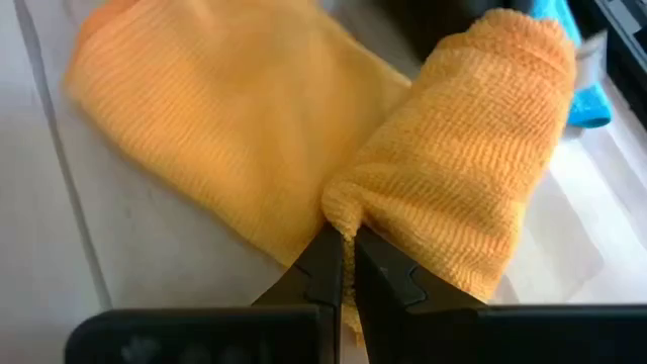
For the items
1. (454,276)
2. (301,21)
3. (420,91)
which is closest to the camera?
(454,276)

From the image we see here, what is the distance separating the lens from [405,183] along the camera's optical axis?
102 mm

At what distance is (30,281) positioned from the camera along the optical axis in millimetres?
86

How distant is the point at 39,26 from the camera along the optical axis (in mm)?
109

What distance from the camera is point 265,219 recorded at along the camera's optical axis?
110 millimetres

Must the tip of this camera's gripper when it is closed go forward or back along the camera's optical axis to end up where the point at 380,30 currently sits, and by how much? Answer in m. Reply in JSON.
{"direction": "forward", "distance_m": 0.066}

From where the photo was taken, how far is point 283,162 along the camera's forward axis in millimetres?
118

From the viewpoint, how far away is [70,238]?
9.3 centimetres

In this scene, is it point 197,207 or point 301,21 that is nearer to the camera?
point 197,207

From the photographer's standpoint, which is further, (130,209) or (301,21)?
(301,21)

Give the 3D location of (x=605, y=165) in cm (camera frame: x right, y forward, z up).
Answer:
(18.7, 21.5, 1.0)

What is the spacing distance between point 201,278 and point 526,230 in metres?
0.154

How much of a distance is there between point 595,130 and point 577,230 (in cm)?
9.0

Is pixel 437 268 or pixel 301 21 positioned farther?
pixel 301 21

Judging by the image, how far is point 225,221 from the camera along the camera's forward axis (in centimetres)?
10.9

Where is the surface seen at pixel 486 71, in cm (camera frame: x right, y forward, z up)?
(5.5, 10.9, 3.7)

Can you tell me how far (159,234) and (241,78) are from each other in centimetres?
6.3

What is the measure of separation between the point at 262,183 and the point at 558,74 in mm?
107

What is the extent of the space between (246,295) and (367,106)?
0.087 meters

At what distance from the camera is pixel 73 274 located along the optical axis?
0.090 meters

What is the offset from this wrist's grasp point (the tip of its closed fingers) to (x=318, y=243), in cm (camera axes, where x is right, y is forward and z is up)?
(-1.1, -2.2, 0.2)

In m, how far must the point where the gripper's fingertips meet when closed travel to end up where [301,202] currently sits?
0.021

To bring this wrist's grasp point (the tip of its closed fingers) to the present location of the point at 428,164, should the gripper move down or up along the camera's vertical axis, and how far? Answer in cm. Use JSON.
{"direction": "up", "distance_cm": 2.4}

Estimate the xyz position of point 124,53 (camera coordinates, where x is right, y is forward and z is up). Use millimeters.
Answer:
(-66, 109, 43)

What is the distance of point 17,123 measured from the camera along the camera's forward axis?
97 mm

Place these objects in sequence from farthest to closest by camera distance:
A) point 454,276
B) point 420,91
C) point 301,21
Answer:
point 301,21 > point 420,91 > point 454,276

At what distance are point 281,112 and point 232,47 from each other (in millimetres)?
32
